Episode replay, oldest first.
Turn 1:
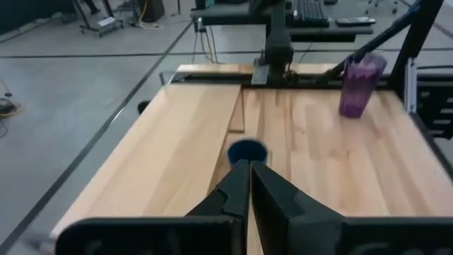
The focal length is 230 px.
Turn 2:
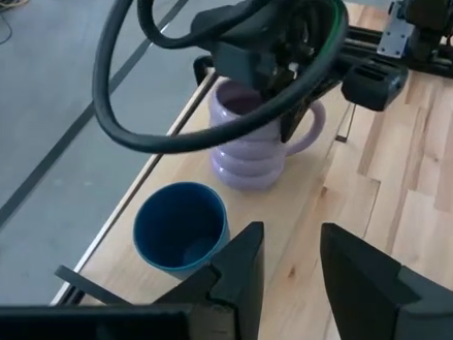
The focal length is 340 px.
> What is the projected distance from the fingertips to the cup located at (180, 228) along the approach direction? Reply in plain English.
It's 19.9 cm.
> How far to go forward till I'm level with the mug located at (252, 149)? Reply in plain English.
I'd say 21.6 cm.
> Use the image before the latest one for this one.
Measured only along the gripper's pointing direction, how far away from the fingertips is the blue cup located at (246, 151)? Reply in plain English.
Close to 31.1 cm.
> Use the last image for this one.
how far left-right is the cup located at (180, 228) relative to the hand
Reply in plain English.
9.2 cm to the left, roughly.
